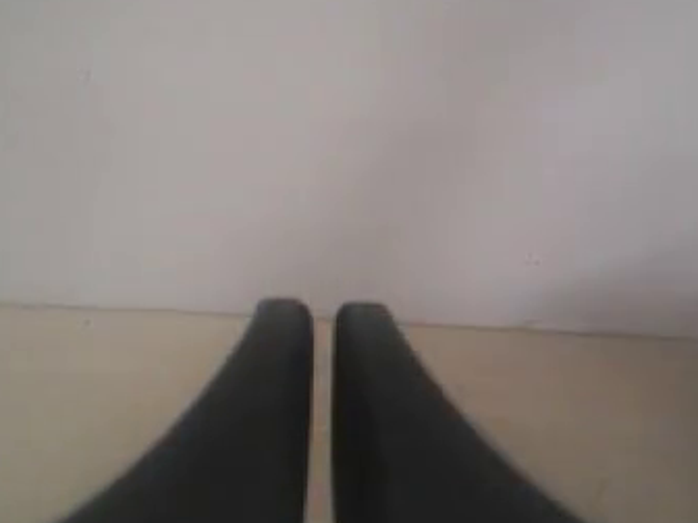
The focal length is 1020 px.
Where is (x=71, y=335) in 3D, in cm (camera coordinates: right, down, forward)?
(-16.8, 4.4, 62.9)

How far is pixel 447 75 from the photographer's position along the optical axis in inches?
21.75

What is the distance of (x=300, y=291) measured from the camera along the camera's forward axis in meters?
0.665

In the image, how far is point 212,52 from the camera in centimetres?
52.3

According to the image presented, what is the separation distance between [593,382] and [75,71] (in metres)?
0.396

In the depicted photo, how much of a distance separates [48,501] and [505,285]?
12.33 inches

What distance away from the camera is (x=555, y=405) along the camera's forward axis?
68.0cm

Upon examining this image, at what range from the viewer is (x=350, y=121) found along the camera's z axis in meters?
0.567

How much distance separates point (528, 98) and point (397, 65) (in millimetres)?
81

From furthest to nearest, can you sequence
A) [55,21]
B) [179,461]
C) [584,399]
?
1. [584,399]
2. [55,21]
3. [179,461]

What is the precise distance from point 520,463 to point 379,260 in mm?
148

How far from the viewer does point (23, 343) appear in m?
0.617

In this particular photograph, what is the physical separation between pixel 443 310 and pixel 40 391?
26.3 centimetres

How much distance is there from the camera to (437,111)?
0.570m

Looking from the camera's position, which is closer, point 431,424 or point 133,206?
point 431,424

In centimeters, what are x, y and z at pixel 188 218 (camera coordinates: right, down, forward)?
(-9.6, -2.5, 60.8)

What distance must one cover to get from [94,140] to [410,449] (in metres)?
0.497

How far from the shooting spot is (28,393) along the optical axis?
1.942ft

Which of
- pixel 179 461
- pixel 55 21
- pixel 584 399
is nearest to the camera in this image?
pixel 179 461

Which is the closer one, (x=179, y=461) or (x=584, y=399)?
(x=179, y=461)

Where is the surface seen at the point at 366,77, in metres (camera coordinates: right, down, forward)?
(0.010, -0.099, 0.547)

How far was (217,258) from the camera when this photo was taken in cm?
63.4

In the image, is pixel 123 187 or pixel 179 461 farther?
pixel 123 187
